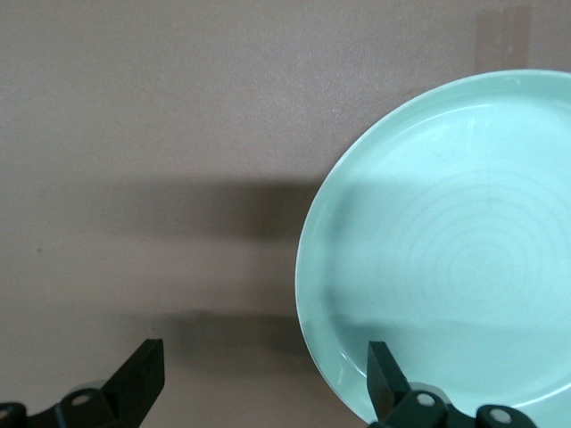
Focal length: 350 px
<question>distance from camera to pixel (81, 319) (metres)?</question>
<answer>Roughly 0.183 m.</answer>
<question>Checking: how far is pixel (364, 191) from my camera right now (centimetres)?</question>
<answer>The depth is 16.2 cm.</answer>
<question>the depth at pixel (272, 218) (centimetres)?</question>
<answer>Somewhere near 16.8 cm.</answer>
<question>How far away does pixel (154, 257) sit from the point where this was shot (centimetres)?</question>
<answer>Depth: 17.5 cm.</answer>
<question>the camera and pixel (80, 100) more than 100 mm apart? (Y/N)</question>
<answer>Y</answer>
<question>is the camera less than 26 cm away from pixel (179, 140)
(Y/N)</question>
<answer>Y</answer>
